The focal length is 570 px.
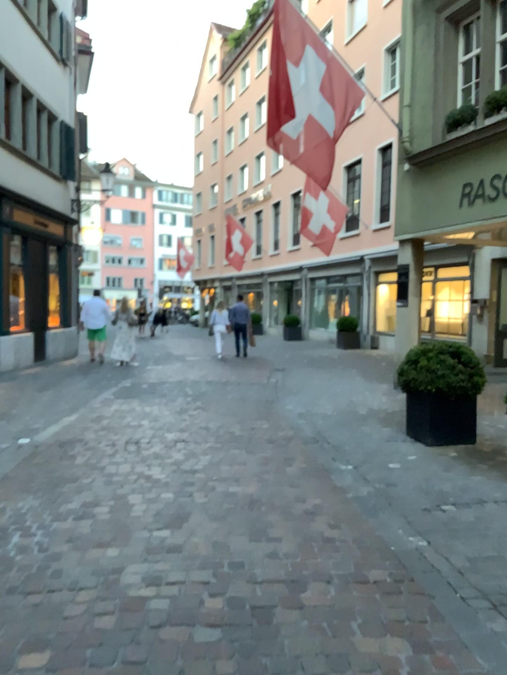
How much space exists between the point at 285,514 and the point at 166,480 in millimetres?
1016

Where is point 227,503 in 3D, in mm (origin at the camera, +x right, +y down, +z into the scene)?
(-164, 1125, 3674)

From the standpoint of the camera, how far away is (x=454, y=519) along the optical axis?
11.8 feet

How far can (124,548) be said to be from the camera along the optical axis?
2.97m

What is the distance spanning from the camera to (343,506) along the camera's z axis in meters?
3.75

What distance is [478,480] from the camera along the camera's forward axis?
436 cm

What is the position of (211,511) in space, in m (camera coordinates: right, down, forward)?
(-0.26, 1.13, 3.52)

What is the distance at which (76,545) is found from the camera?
118 inches

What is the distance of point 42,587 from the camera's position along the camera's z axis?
2.55 metres

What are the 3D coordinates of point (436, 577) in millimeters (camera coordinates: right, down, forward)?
(912, 1233, 2826)

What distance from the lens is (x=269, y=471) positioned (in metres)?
4.41

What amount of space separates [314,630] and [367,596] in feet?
1.33

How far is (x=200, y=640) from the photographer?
219 cm

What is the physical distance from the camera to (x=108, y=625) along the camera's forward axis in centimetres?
226
